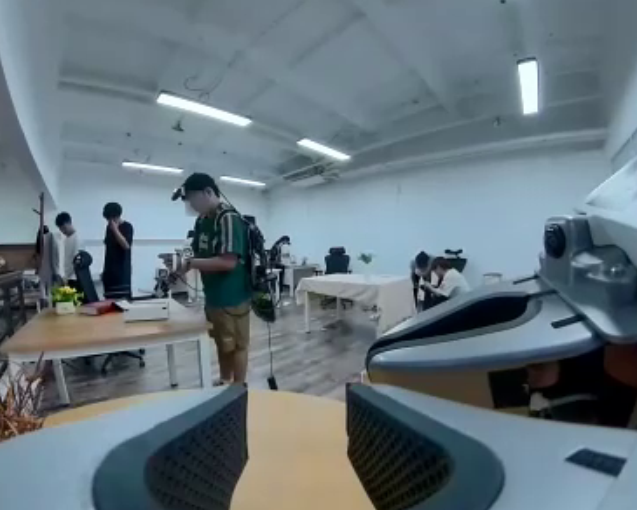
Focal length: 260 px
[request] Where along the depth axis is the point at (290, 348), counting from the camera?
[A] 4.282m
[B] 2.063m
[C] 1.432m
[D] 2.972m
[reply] D
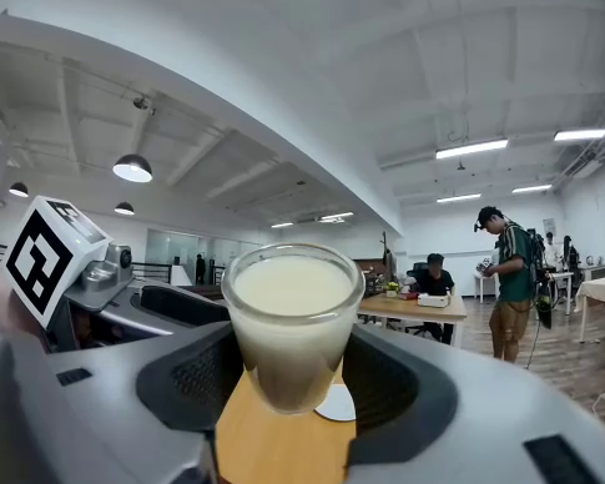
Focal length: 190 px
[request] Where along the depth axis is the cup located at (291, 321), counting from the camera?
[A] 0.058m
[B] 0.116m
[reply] A
